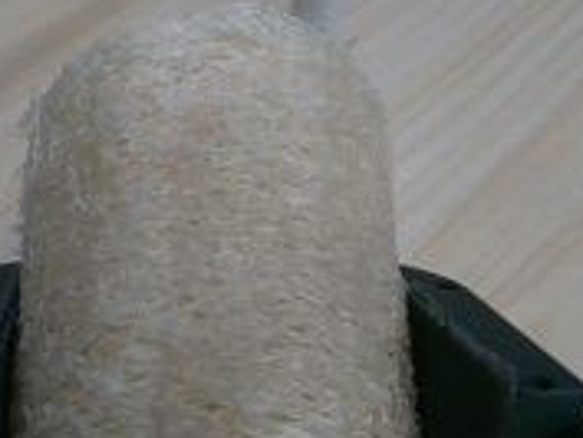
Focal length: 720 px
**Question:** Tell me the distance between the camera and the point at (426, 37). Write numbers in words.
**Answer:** Two hundred twenty-five millimetres

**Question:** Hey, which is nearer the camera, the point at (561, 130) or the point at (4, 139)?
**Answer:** The point at (4, 139)

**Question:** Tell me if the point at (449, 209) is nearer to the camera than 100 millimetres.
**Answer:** No

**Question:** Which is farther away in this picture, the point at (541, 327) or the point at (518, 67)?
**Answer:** The point at (518, 67)

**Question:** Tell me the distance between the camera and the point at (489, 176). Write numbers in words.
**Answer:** Two hundred millimetres

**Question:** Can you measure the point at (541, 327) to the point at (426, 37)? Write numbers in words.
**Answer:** Ninety-three millimetres

